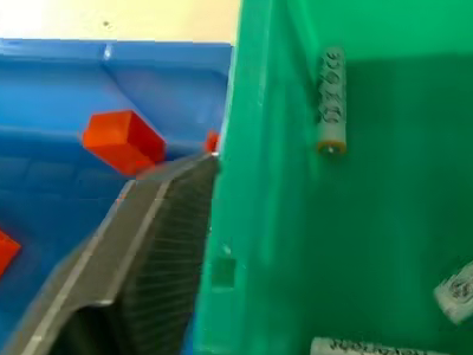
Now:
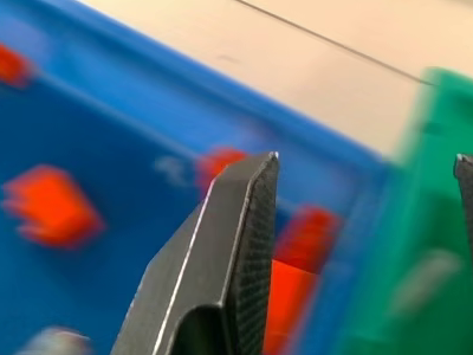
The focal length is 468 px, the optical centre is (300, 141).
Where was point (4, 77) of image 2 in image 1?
out of view
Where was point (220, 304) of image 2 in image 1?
on the gripper
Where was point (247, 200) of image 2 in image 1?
on the gripper
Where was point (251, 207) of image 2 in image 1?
on the gripper
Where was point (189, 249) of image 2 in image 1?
on the gripper
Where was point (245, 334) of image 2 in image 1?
on the gripper
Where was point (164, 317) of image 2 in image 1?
on the gripper
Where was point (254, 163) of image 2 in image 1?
on the gripper
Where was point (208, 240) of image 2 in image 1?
on the gripper
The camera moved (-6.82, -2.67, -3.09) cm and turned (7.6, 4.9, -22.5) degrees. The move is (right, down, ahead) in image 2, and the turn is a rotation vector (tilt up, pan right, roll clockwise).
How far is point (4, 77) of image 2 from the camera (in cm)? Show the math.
Match in image 1: out of view, so can't triangulate
Estimated depth ~ 24.8 cm
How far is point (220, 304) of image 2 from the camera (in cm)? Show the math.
Match in image 1: it moves with the camera, so can't triangulate
Estimated depth ~ 5.8 cm
